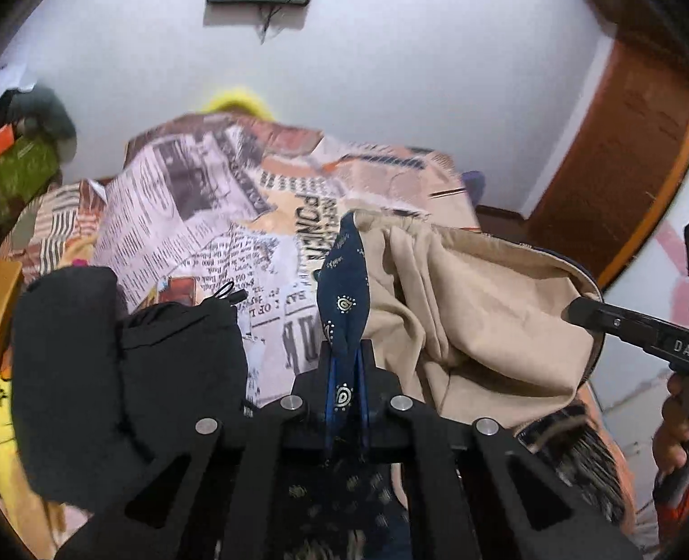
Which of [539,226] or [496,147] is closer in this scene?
[496,147]

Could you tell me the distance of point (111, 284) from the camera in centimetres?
22.8

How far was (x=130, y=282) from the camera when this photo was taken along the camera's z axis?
26.9cm

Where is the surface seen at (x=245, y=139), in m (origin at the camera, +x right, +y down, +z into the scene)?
(-0.180, -0.254, 0.434)

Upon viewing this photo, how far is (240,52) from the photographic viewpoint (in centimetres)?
76.7

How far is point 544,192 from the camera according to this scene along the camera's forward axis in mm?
1611

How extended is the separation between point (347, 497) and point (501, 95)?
5.667 feet

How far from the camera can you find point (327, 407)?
0.078 metres

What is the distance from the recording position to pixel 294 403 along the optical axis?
0.253 feet

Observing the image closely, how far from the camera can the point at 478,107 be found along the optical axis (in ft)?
3.784

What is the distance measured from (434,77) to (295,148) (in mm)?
1020

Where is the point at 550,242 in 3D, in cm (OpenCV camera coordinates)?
(150.3, -27.6, 159.4)

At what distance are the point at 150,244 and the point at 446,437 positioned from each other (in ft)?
1.184

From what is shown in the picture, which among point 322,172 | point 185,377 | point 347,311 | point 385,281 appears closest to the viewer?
point 347,311

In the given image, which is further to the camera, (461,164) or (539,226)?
(539,226)

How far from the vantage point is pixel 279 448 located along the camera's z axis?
6.1 centimetres

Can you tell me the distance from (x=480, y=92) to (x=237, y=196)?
1.411 meters

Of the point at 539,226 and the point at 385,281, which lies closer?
the point at 385,281

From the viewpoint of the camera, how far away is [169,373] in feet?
0.652

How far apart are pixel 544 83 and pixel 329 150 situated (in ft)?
5.330

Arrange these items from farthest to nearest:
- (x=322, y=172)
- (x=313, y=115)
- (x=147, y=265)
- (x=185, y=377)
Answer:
(x=313, y=115), (x=322, y=172), (x=147, y=265), (x=185, y=377)

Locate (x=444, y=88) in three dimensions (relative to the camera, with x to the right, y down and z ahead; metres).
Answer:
(0.487, -0.941, 1.057)

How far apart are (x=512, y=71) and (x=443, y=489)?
68.60 inches
